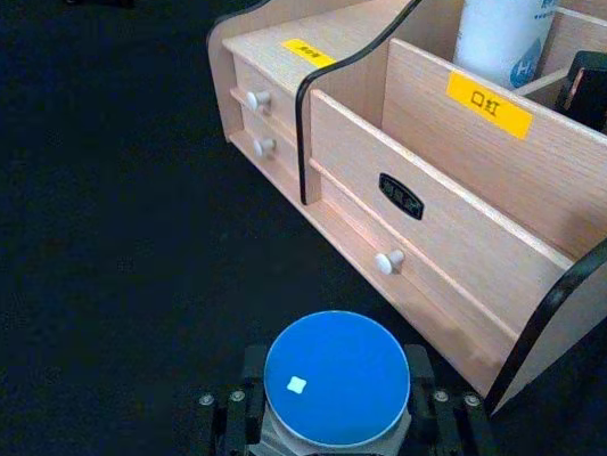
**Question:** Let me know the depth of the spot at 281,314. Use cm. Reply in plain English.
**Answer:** Roughly 25.4 centimeters from the viewpoint.

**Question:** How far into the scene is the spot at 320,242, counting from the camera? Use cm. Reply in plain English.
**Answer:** The depth is 29.2 centimeters.

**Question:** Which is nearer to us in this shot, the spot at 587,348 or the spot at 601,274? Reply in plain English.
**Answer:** Pretty sure it's the spot at 601,274.

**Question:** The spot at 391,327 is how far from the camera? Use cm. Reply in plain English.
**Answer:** About 24.4 centimeters.

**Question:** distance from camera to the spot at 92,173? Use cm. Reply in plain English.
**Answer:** It's roughly 35.0 centimeters from the lens.

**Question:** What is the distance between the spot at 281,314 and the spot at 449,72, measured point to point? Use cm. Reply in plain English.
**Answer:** My estimate is 15.8 centimeters.

